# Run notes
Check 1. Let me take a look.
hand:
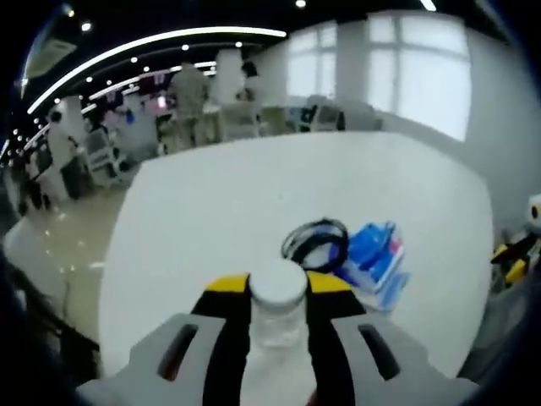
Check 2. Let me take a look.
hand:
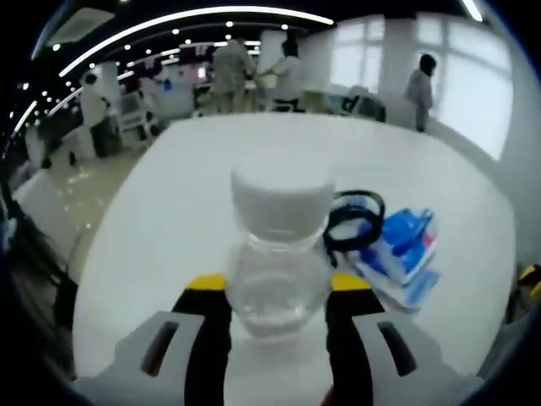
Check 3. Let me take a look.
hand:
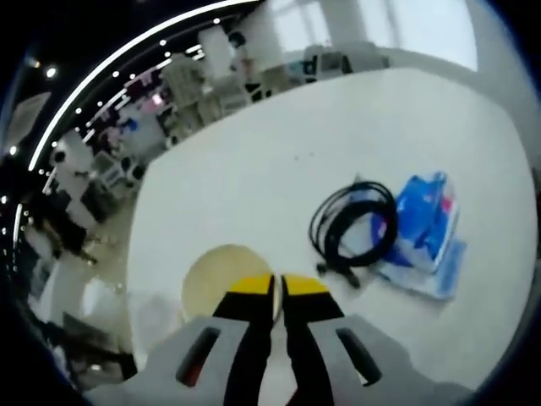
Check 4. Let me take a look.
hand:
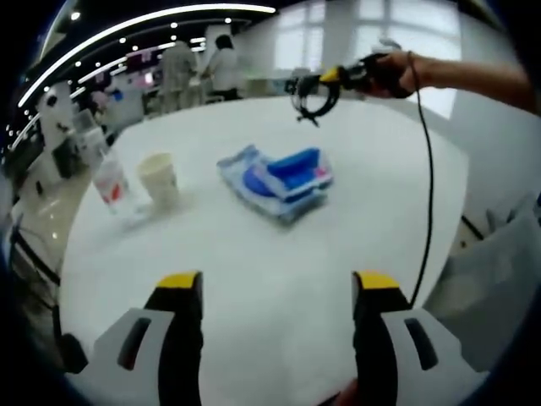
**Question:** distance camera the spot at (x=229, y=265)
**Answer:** 0.21 metres

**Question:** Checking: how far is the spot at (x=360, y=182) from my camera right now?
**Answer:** 0.37 metres

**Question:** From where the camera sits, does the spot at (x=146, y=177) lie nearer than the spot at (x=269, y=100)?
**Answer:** Yep

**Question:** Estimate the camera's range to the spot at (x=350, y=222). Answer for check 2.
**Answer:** 0.27 metres

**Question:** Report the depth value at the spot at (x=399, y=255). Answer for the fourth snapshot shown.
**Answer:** 0.23 metres

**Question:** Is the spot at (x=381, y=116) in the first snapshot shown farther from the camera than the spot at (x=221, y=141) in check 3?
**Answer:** Yep

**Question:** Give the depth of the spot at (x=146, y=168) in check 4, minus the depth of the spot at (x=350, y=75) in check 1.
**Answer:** -2.12 metres

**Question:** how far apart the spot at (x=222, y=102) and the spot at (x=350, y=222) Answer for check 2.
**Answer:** 2.58 metres

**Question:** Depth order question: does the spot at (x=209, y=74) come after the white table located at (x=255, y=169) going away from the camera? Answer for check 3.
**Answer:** Yep

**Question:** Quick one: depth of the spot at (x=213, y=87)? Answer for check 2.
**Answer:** 2.01 metres

